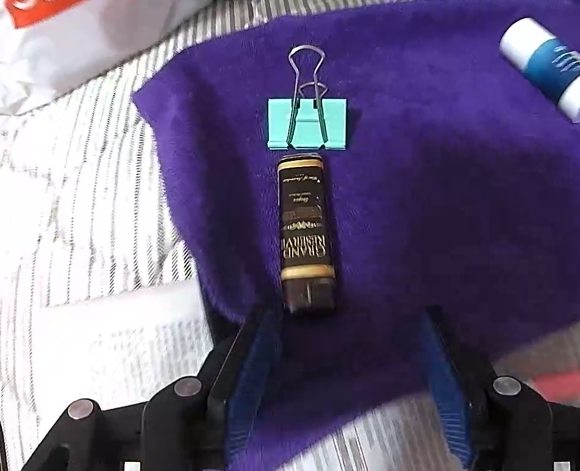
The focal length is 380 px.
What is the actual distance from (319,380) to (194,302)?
0.225 ft

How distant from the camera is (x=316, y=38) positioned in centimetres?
20.6

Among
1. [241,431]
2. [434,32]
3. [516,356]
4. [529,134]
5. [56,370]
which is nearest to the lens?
[241,431]

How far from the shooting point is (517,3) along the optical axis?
0.20 metres

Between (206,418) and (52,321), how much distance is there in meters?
0.15

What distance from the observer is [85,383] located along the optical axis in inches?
6.27

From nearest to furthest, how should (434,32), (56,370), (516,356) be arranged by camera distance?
1. (516,356)
2. (56,370)
3. (434,32)

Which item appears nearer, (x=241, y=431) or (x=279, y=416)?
(x=241, y=431)

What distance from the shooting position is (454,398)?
0.07m

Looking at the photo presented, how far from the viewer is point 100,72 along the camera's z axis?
0.26 metres

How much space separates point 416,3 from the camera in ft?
0.67

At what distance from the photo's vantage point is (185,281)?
0.18 m

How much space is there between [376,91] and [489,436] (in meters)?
0.20

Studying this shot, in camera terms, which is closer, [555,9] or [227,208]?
[227,208]

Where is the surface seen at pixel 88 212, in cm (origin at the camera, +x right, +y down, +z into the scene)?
(-12.4, -1.2, 20.7)

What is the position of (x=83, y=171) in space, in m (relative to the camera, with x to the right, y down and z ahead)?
(-0.140, -0.040, 0.221)

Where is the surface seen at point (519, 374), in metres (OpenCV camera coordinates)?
(0.101, 0.065, 0.138)

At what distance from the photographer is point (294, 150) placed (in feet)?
0.65

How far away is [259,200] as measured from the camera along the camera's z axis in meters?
0.19

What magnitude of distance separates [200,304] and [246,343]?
8.0 cm

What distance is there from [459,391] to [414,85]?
0.632 feet

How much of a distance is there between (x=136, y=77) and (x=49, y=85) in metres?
0.08

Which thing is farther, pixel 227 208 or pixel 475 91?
pixel 475 91
